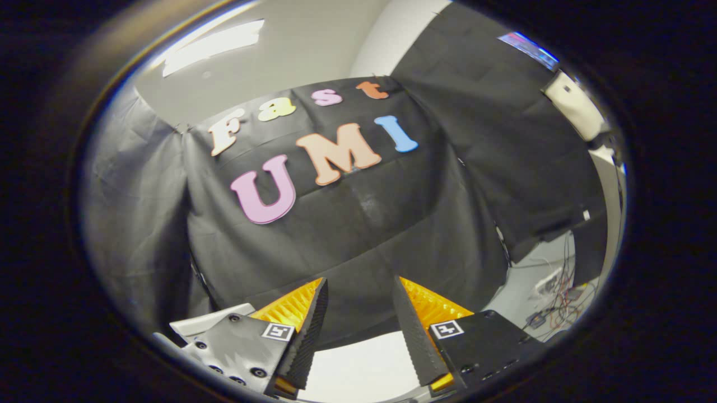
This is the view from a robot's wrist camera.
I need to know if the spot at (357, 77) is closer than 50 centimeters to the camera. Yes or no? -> No
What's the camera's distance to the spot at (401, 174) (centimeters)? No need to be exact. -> 86 centimeters
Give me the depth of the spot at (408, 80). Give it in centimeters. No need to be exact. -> 107 centimeters
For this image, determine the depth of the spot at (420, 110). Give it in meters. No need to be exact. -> 1.08 meters
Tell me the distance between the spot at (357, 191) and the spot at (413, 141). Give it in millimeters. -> 484 millimeters
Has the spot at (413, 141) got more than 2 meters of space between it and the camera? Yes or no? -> No
